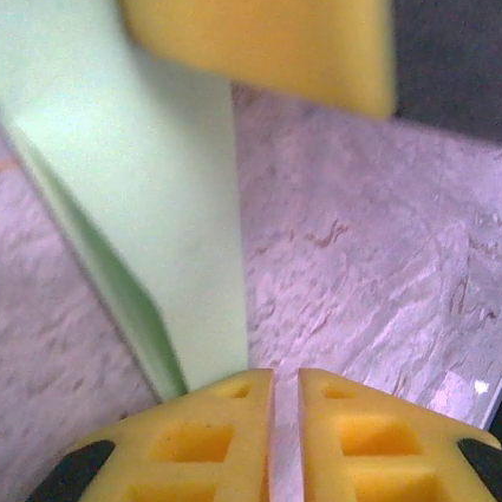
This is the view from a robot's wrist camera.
estimated depth of the green paper located at 122,134: 69 mm
the green paper located at 122,134 sideways distance from gripper: Left by 24 mm
